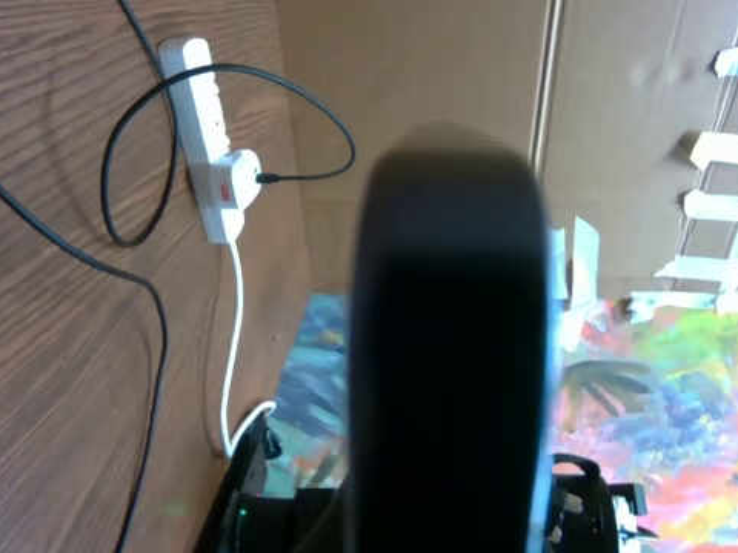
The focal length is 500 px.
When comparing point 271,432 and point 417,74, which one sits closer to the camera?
point 271,432

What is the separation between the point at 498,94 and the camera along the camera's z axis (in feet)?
2.70

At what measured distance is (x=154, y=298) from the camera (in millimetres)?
452

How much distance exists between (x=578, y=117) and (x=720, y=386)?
76.0 cm

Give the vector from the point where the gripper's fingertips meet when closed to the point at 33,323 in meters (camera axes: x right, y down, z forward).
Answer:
(-0.210, -0.005, 0.223)

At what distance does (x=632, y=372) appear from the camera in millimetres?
1110

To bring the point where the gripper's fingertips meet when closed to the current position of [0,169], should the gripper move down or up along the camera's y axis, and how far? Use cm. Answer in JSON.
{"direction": "up", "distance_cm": 9.4}

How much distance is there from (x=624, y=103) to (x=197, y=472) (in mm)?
835

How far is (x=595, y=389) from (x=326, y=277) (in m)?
0.68

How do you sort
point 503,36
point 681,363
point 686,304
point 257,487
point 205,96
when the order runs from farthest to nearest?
point 681,363, point 686,304, point 503,36, point 257,487, point 205,96

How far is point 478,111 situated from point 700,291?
608mm

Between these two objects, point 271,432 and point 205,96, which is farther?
point 271,432

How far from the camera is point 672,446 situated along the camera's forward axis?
121.4cm

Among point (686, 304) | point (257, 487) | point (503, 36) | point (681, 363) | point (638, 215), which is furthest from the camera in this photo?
point (681, 363)

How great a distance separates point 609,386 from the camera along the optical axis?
1136 millimetres

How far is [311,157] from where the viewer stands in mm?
931

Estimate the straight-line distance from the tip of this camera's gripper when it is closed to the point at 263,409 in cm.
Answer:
66.2

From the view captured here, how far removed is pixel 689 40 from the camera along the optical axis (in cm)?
75.2

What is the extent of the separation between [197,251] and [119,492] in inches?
9.26

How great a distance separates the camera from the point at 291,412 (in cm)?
122.5

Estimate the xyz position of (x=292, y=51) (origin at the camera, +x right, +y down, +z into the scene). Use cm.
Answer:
(-12.3, -36.7, 82.3)

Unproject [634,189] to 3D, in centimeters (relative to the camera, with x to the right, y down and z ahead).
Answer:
(49.0, -16.1, 88.6)

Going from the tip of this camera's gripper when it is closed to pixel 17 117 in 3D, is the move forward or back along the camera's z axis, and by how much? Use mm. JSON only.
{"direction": "forward", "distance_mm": 212}

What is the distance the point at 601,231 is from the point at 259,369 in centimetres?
67.8

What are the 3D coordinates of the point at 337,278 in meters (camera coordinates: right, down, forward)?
(-0.064, 0.005, 1.056)

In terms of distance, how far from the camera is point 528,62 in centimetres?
79.3

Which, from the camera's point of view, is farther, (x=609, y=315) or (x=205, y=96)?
(x=609, y=315)
